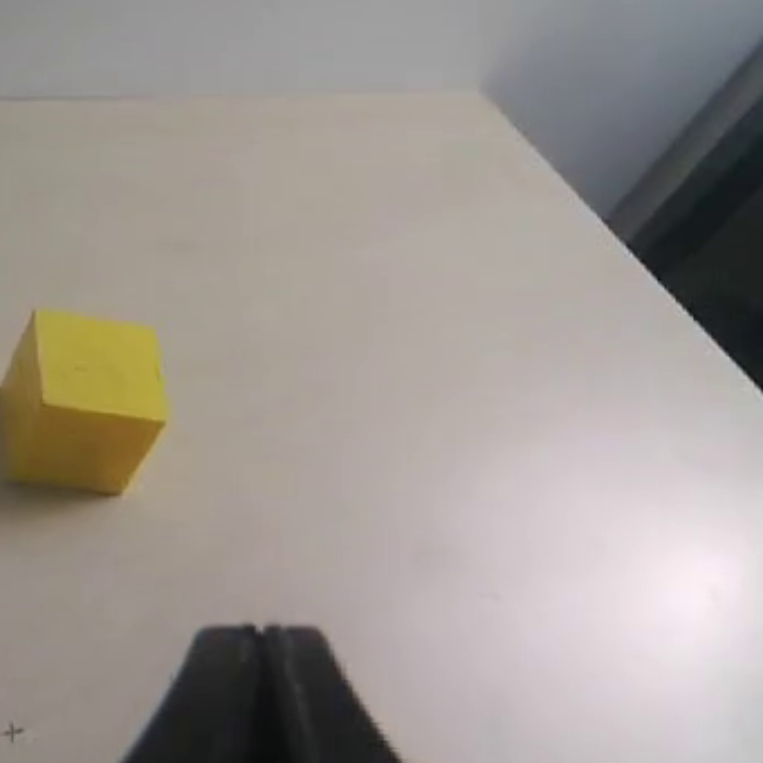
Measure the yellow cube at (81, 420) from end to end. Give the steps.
Real size ≈ 8.1 cm
Endpoints: (72, 486), (96, 319)
Size in pixels = √((96 - 72)² + (486 - 319)²) = 169 px
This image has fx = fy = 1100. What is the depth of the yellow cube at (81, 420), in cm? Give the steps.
Distance from the camera = focal length · real size / size in pixels = 1100 · 8.1 / 169 = 52.7 cm
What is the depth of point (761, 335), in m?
2.554
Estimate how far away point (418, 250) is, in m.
0.829
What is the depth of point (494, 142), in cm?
100.9
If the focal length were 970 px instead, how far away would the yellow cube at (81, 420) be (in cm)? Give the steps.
Distance from the camera = focal length · real size / size in pixels = 970 · 8.1 / 169 = 46.5 cm
